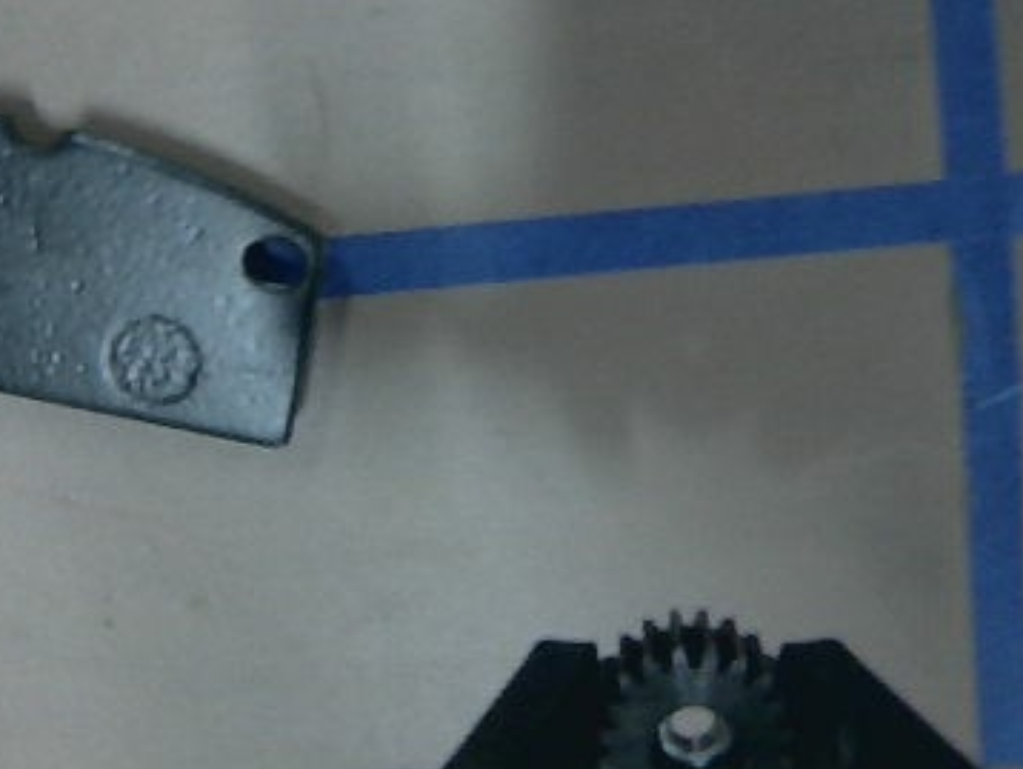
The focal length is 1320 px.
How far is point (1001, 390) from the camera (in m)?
0.215
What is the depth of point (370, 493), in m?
0.216
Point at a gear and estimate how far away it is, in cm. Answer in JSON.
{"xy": [692, 747], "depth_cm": 13.6}
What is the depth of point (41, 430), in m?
0.212
